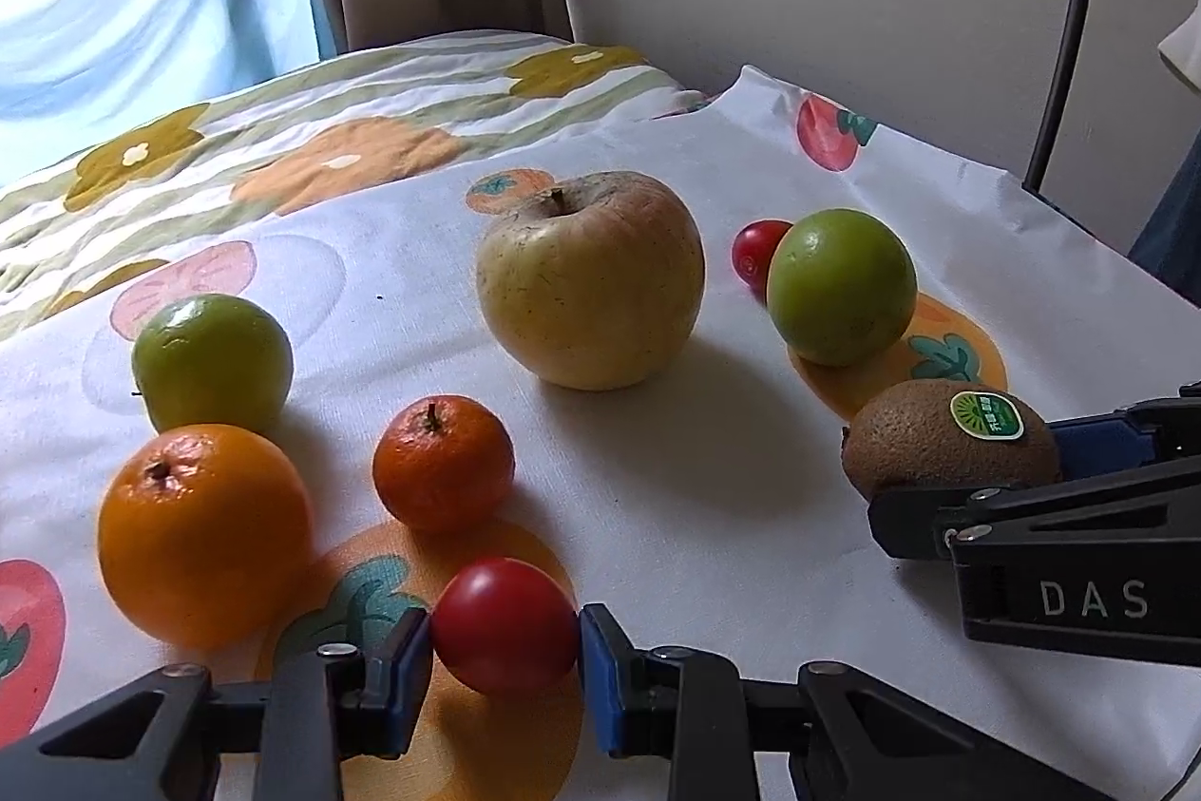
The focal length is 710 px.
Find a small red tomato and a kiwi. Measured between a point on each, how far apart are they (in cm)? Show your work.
Small red tomato: at (505, 630), depth ≈ 14.0 cm
Kiwi: at (906, 437), depth ≈ 15.9 cm
Gap across the image ≈ 10.9 cm
Depth gap = 15.9 − 14.0 = 1.9 cm
Total distance = √(gap across the image² + depth gap²) = √(10.9² + 1.9²) = 11.1 cm
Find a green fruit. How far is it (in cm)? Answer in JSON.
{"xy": [843, 275], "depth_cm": 19.7}
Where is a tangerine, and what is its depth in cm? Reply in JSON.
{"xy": [204, 524], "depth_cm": 15.7}
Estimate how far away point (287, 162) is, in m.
0.83
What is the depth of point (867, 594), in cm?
16.7
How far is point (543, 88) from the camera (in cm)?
89.2
